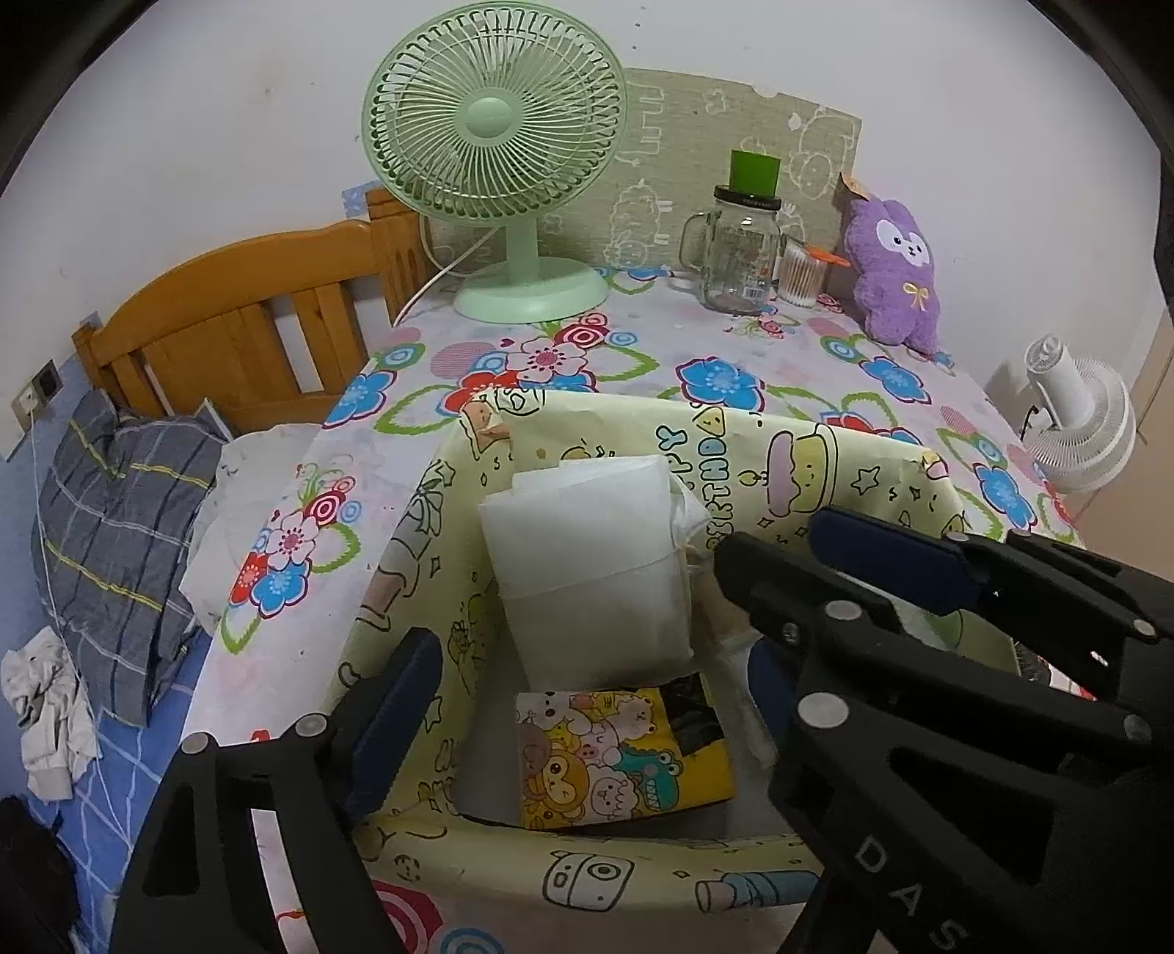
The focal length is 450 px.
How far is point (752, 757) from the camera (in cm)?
16.1
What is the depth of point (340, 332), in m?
0.570
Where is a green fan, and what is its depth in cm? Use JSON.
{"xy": [499, 147], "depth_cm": 25.8}
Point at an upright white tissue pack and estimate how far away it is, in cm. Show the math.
Pixel: (594, 565)
Edge pixels: (497, 583), (688, 566)
Apparent size = √((688 − 497)² + (583 − 566)²) = 192 px
True size ≈ 7.0 cm
Depth = focal length × true size ÷ apparent size = 450 × 7.0 ÷ 192 = 16.4 cm
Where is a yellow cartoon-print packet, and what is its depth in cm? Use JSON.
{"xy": [624, 764], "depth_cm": 13.8}
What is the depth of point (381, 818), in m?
0.077
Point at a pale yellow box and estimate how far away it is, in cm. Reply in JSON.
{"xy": [807, 456], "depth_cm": 16.2}
